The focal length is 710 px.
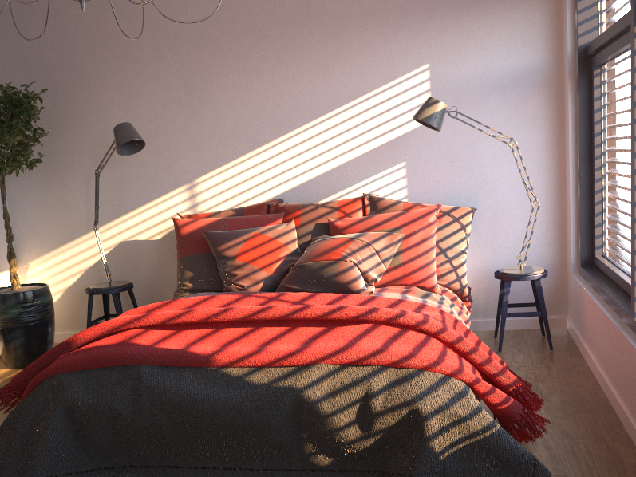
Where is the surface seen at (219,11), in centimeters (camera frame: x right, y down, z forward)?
(-68, -158, 507)

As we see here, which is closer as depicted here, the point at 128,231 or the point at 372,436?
the point at 372,436

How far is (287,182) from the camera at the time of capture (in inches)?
202

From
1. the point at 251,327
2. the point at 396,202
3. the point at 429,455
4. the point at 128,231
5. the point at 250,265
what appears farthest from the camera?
the point at 128,231

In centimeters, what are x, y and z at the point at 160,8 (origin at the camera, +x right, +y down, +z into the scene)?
(-111, -162, 515)

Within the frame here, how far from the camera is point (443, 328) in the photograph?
119 inches

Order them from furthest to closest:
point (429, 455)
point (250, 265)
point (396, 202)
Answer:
1. point (396, 202)
2. point (250, 265)
3. point (429, 455)

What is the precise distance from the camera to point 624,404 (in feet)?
10.3

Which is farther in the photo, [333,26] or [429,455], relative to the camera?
[333,26]

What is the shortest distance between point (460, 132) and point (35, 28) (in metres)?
3.19

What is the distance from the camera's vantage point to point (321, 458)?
9.32 feet

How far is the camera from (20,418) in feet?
10.00

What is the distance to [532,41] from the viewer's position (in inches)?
184

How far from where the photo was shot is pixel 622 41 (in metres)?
3.54

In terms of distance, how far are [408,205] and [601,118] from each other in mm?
1310

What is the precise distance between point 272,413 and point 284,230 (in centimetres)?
192

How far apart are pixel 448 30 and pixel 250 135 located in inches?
60.7

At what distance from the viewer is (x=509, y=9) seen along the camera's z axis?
4.69 m

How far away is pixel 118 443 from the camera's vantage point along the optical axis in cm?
300

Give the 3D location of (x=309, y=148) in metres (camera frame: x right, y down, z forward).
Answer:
(-0.06, -0.63, 5.07)

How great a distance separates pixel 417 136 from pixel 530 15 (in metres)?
1.05

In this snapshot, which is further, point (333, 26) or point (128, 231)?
point (128, 231)

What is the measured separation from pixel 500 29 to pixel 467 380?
2.80 m
